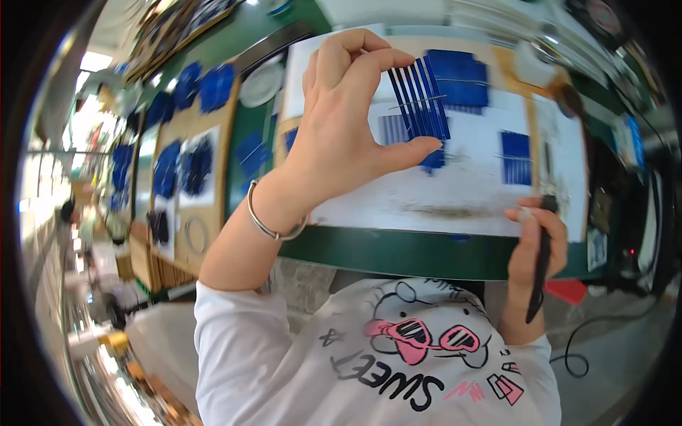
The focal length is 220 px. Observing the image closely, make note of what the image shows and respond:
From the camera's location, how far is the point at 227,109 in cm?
33.9

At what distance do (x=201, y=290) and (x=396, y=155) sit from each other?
0.849 feet

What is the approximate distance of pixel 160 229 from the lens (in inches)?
15.89

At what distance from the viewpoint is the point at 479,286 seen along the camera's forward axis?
0.369 meters

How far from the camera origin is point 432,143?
0.154 m

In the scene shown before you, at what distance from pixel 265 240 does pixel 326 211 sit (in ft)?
0.368

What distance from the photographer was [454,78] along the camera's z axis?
0.216m

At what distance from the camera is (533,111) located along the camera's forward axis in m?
0.199

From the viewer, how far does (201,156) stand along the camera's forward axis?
34.5 cm

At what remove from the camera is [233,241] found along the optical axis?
187 millimetres

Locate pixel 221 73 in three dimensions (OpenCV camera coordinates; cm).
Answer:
(-28.7, -30.6, 33.0)

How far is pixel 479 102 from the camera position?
216mm

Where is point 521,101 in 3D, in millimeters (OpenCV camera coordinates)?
(225, -155, 201)

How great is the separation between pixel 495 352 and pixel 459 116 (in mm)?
308

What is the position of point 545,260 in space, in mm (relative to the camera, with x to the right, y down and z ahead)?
(192, 45, 154)
